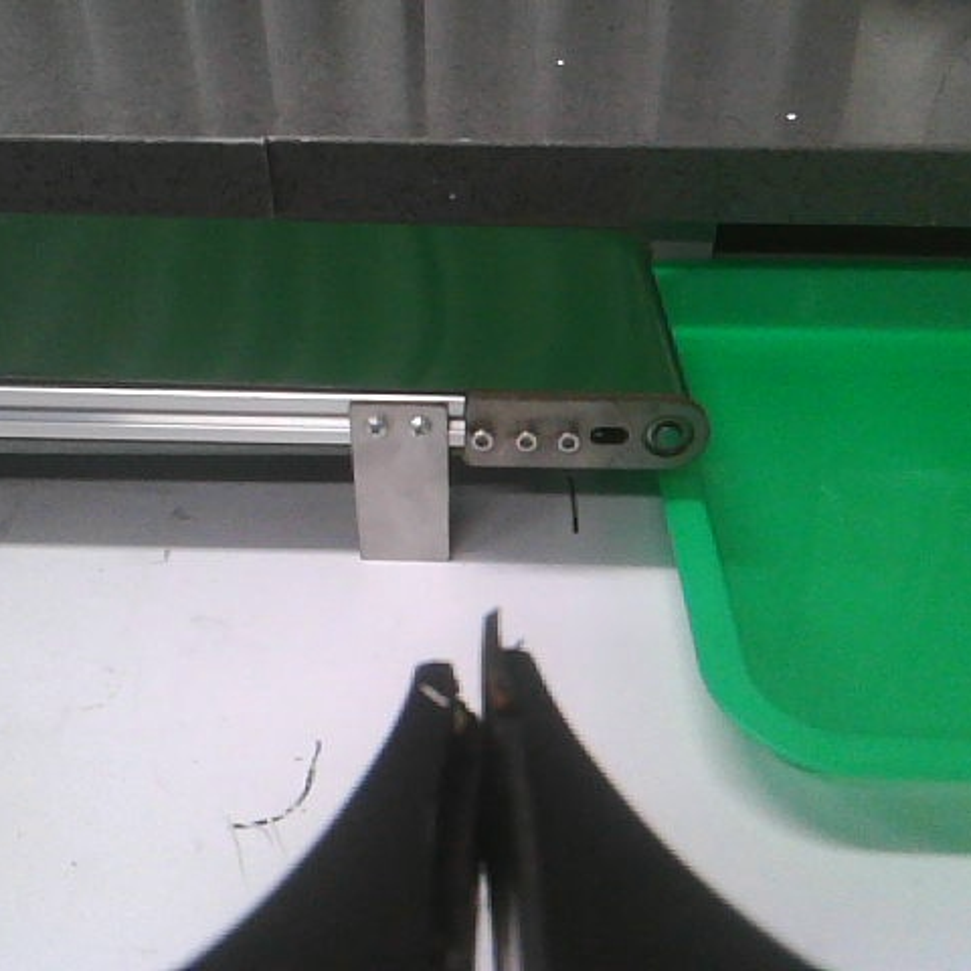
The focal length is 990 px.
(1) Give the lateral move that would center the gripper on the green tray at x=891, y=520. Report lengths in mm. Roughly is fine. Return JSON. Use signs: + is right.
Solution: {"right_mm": 165}
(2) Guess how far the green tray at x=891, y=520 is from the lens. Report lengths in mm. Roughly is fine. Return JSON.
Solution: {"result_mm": 394}
